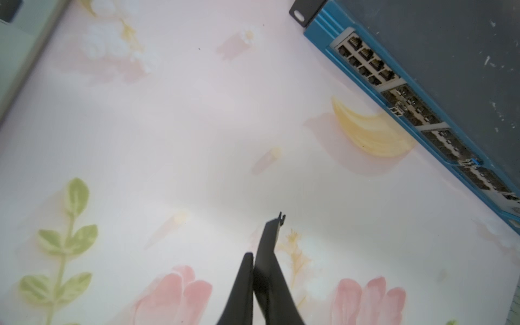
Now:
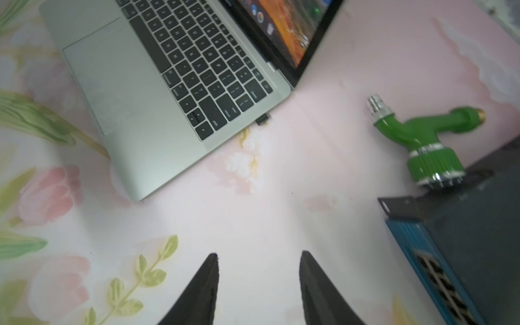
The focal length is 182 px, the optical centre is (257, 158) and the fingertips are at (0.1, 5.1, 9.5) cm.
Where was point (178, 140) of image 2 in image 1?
out of view
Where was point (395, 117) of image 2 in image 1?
out of view
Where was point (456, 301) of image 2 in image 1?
[375, 64]
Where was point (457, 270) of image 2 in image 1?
[370, 27]
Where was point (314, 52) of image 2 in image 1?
out of view
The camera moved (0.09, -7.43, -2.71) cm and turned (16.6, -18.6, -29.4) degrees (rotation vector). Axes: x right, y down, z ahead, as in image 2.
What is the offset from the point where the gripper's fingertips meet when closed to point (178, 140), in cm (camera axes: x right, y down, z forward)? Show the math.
Match in image 1: out of view, so can't triangulate
Depth ≈ 20.7 cm
Right of the camera = (x − centre x) × depth ÷ focal length = (178 − 257) × 20.7 ÷ 182 = -9.0 cm
Down from the camera = (y − centre y) × depth ÷ focal length = (140 − 158) × 20.7 ÷ 182 = -2.0 cm
From the fingertips = (right, down, depth) − fingertips = (-9.0, -2.0, 20.7) − (0.1, 5.1, 9.5) = (-9.1, -7.1, 11.2) cm
Would the fingertips close on that exact spot? no
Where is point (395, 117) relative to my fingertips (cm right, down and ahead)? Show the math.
Match in image 1: out of view, so can't triangulate
Depth ≈ 19.3 cm
Right of the camera ≈ 14.6 cm
Down from the camera ≈ -4.1 cm
From the fingertips = (right, down, depth) − fingertips = (14.6, -4.1, 19.3) − (0.1, 5.1, 9.5) = (14.5, -9.2, 9.8) cm
Would the fingertips close on that exact spot? no
